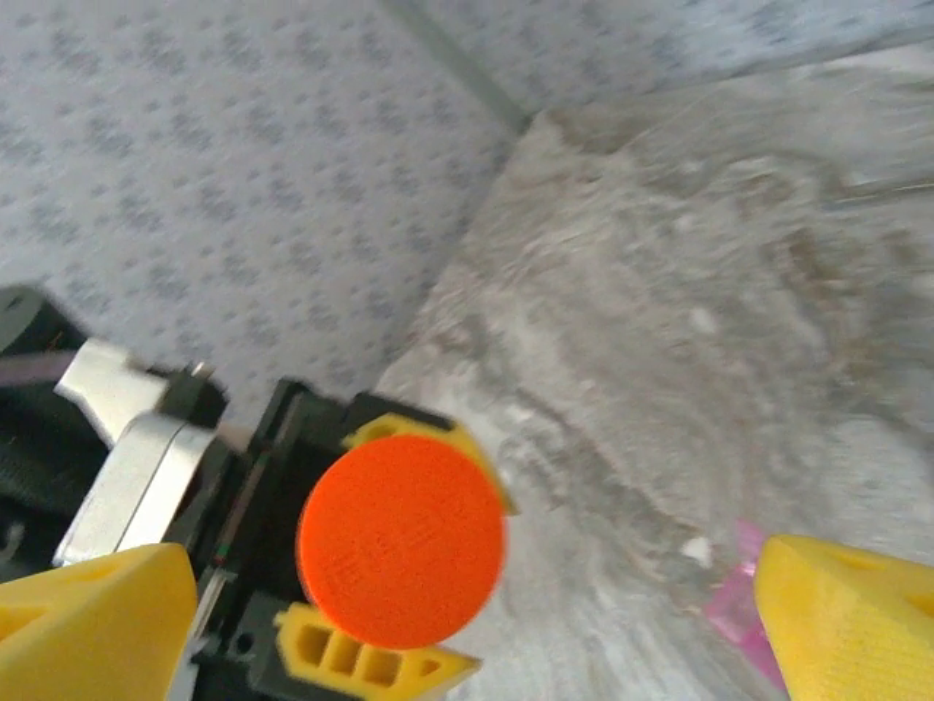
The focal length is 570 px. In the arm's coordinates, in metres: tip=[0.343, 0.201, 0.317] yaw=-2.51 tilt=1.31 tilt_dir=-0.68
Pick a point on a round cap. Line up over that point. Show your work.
Round cap: at (402, 545)
Spot straight below the gripper: below the picture
Error right in the picture ≈ -0.038 m
Error up in the picture ≈ 0.022 m
Picture right, in the arm's axes = (cos(yaw), sin(yaw)) = (cos(-2.51), sin(-2.51)) = (-0.807, -0.590)
Picture up, in the arm's axes = (-sin(yaw), cos(yaw)) = (0.590, -0.807)
Move = error right * picture right + error up * picture up = -0.038 * (-0.807, -0.590) + 0.022 * (0.590, -0.807) = (0.044, 0.005) m
New position = tip + move = (0.343, 0.201) + (0.044, 0.005) = (0.387, 0.206) m
Distance to move = sqrt(0.044^2 + 0.005^2) = 0.044 m
Lined up to begin with (within 0.02 m)? 0.044 >= 0.02, so no
